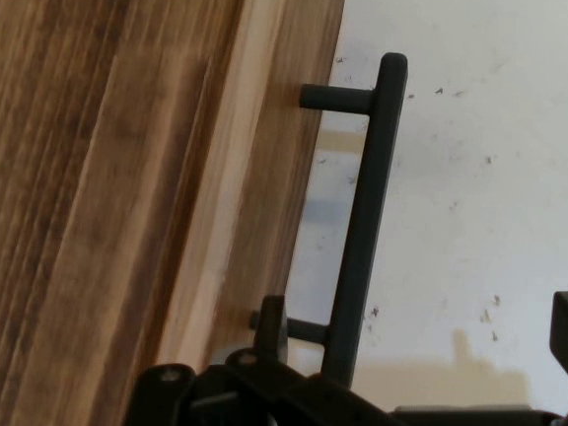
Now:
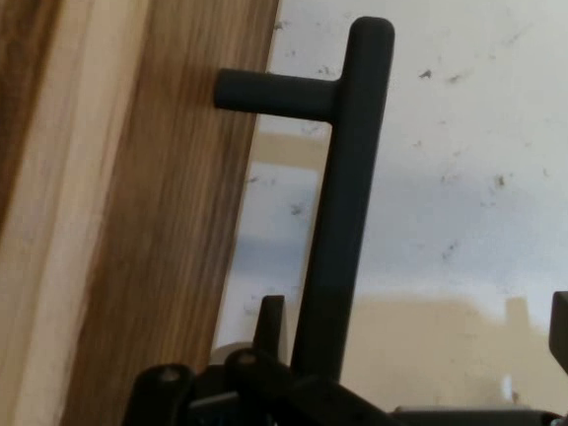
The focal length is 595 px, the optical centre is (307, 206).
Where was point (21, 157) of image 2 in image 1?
[217, 124]
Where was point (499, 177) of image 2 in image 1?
[488, 157]
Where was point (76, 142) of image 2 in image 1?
[241, 119]
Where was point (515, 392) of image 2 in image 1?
[495, 296]
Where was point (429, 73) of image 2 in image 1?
[441, 90]
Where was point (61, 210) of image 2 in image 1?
[233, 153]
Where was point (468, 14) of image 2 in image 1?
[469, 51]
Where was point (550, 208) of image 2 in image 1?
[521, 177]
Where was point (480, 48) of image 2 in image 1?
[476, 73]
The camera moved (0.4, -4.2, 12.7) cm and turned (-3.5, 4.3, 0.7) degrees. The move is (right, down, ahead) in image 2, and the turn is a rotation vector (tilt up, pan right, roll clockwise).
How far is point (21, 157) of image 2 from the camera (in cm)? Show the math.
Match in image 1: (217, 124)
Lens distortion: small
Corrected for the turn = (217, 124) rotated by (3.5, -4.3, -0.7) degrees = (168, 87)
Disparity in x = 168 - 21 = 147 px
Pixels from centre = 168 - 307 = -139 px
Depth = (focal length * move right - pixels from centre * move ahead) / disparity = (595 * 0.4 - (-139) * 12.7) / 147 = (238 - (-1765.3)) / 147 = 2003.3 / 147 = 13.6 cm
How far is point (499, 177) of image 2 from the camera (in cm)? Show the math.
Match in image 1: (488, 157)
Lens distortion: small
Corrected for the turn = (488, 157) rotated by (3.5, -4.3, -0.7) degrees = (440, 120)
Disparity in x = 440 - 499 = -59 px
Pixels from centre = 440 - 307 = 133 px
Depth = (focal length * move right - pixels from centre * move ahead) / disparity = (595 * 0.4 - 133 * 12.7) / (-59) = (238 - 1689.1) / (-59) = -1451.1 / (-59) = 24.6 cm
